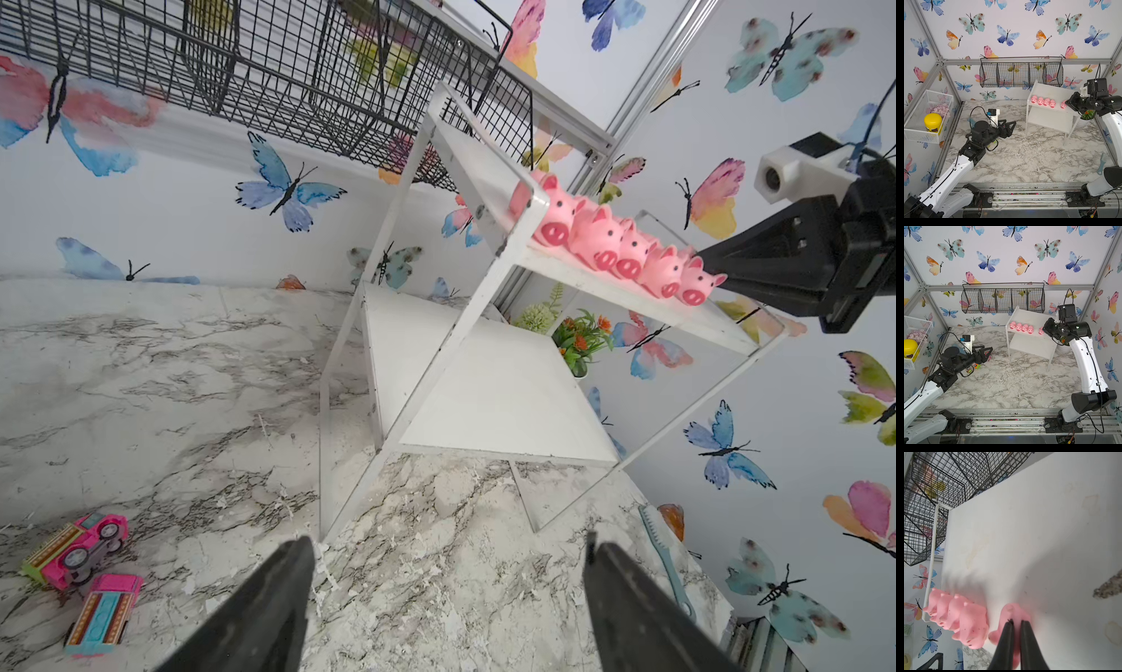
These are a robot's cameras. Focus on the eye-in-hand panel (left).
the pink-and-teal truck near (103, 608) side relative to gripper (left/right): left
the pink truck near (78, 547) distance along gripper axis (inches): 4.5
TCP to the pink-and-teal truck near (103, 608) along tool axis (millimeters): 85
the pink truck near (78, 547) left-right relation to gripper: left
